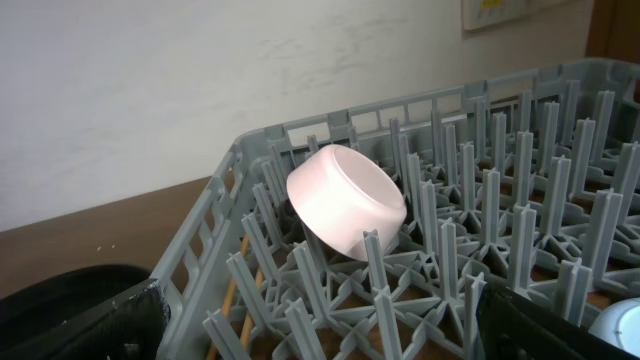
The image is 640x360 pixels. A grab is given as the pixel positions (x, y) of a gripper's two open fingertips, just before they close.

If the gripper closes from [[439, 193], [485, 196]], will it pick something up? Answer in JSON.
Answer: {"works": false, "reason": "misses"}

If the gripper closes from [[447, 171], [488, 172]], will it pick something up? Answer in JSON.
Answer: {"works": true}

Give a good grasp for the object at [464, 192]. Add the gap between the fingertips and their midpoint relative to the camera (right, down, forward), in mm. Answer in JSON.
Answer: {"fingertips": [[448, 175], [486, 175]], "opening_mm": 35, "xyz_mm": [150, -3, 325]}

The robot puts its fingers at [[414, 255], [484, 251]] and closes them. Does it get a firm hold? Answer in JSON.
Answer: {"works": true}

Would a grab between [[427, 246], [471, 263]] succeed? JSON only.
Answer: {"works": true}

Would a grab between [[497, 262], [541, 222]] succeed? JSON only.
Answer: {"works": true}

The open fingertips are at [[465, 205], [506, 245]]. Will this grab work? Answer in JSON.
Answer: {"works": false, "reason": "finger_hits_object"}

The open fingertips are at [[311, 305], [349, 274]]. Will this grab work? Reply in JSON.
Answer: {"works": false, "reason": "misses"}

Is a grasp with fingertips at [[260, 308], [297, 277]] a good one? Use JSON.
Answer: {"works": false, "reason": "finger_hits_object"}

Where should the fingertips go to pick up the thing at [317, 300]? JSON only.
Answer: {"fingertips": [[283, 296], [334, 255]]}

